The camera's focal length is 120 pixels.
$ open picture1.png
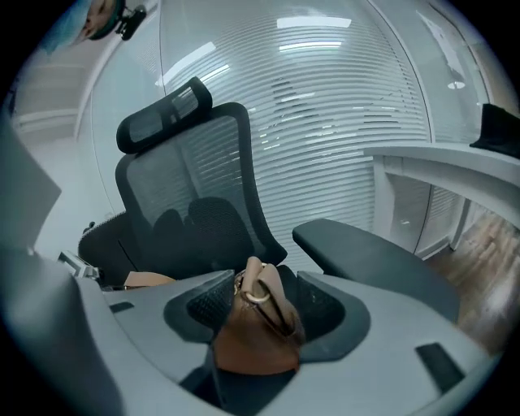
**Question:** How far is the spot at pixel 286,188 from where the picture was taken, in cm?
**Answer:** It's roughly 40.9 centimeters from the lens.

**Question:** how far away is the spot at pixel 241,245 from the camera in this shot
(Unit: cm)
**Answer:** It's 34.5 centimeters away.

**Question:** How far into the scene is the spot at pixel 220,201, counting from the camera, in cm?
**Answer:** 33.5 centimeters.

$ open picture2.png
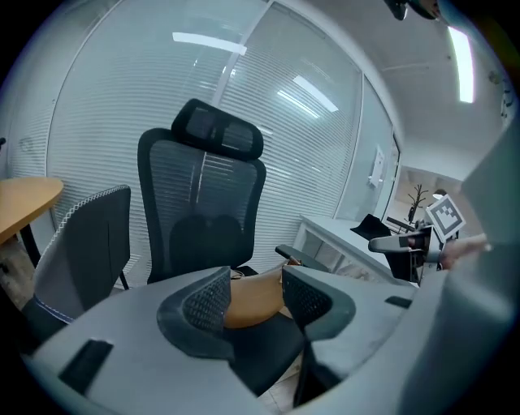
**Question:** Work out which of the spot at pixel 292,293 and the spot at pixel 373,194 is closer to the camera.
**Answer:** The spot at pixel 292,293 is nearer.

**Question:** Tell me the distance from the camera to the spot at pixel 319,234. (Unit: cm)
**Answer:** I'd estimate 67.3 centimeters.

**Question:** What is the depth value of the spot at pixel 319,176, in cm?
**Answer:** Looks like 79.3 centimeters.

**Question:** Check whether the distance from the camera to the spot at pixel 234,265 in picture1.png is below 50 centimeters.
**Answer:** Yes.

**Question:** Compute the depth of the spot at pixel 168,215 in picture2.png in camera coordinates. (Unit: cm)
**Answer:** 34.5 centimeters, roughly.

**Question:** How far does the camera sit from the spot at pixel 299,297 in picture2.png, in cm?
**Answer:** The depth is 8.1 centimeters.

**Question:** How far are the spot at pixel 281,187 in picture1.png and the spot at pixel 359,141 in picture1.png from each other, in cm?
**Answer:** They're about 30.8 centimeters apart.

